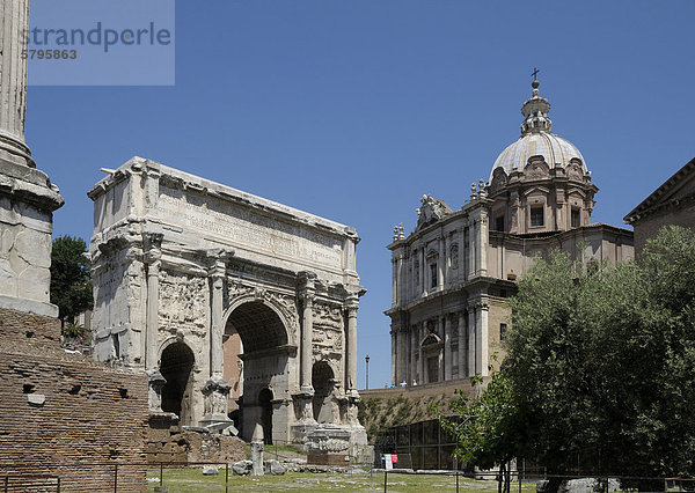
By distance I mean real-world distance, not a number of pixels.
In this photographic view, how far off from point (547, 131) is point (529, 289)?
1773 inches

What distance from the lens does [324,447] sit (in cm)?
3572

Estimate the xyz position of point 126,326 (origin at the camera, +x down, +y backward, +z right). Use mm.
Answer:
(3428, -35625, -9397)

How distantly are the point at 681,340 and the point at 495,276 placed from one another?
3644cm

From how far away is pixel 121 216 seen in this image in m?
37.5

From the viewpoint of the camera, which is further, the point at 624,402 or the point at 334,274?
the point at 334,274

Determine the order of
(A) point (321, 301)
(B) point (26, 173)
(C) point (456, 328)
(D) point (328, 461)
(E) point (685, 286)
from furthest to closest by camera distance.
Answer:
(C) point (456, 328), (A) point (321, 301), (D) point (328, 461), (E) point (685, 286), (B) point (26, 173)

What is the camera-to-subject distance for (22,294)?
35.7 ft

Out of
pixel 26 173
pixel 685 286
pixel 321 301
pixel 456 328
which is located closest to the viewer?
pixel 26 173

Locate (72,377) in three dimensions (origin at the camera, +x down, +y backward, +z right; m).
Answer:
(1.66, -10.58, -3.48)

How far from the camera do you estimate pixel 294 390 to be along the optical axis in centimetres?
4219

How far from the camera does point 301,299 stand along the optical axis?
4350 centimetres

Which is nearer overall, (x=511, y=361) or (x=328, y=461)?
(x=511, y=361)

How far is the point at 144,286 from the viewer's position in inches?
1431

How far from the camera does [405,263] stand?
6250cm

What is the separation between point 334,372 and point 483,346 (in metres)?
12.1

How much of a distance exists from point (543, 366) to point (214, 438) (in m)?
16.7

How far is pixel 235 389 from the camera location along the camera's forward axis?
6694 cm

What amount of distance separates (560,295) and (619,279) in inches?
63.6

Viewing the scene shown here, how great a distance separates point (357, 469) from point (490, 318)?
2222 centimetres

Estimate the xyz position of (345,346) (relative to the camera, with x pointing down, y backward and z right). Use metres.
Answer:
(5.53, -46.16, -0.10)

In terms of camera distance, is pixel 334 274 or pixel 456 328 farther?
pixel 456 328

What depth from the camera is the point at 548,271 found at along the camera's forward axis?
76.6ft
